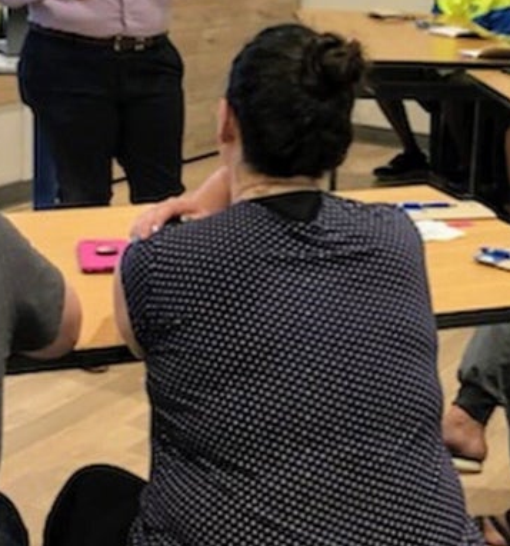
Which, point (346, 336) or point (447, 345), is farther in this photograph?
point (447, 345)

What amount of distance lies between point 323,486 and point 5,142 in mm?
3975

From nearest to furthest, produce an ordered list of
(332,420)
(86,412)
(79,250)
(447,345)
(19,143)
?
(332,420) < (79,250) < (86,412) < (447,345) < (19,143)

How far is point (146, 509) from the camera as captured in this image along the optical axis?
153 centimetres

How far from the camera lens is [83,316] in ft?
6.22

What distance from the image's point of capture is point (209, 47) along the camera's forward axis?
19.7 feet

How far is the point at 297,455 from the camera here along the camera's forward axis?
4.58 feet

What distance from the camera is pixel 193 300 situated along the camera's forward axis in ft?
4.75

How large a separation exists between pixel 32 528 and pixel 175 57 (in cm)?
137

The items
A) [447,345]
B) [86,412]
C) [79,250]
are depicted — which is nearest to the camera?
[79,250]

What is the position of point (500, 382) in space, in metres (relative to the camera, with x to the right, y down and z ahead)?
(0.52, 0.23, 2.71)

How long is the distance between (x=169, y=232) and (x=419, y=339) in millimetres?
317

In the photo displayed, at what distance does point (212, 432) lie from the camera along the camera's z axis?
1.42 metres

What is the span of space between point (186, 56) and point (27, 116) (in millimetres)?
909

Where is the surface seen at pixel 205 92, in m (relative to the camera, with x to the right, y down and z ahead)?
(-0.23, -0.85, 6.03)

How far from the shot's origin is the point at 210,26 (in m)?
5.96

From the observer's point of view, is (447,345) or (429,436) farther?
(447,345)

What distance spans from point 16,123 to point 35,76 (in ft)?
5.95

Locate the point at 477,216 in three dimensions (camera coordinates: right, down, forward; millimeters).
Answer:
(443, -112, 2539)

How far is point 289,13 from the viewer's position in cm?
675

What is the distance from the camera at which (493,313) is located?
6.75 feet

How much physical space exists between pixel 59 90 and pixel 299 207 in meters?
1.98
